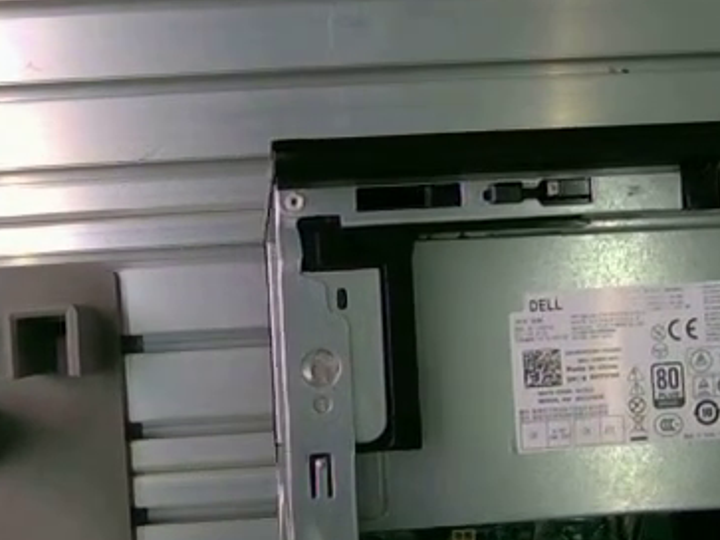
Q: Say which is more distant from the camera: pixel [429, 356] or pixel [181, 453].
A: Farther: pixel [181, 453]
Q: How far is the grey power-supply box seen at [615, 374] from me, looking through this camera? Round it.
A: I'd say 0.22 metres.
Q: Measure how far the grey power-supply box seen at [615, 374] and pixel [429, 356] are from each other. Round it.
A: It comes to 0.05 metres.
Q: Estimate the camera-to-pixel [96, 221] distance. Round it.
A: Depth: 0.36 metres.
